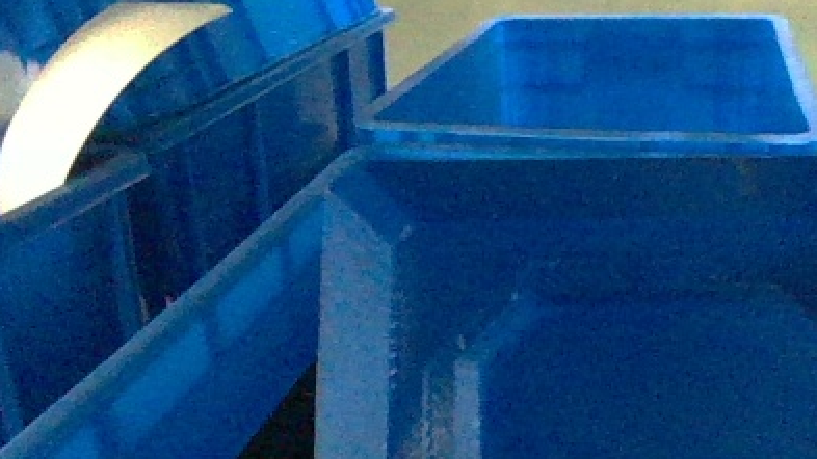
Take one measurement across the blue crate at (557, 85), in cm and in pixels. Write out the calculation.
Real span ≈ 32.2 cm
Edge pixels: (402, 85), (809, 85)
Span in pixels = 809 - 402 = 407 px
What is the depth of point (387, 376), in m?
0.063
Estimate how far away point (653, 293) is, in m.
0.064
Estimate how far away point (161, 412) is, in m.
0.327
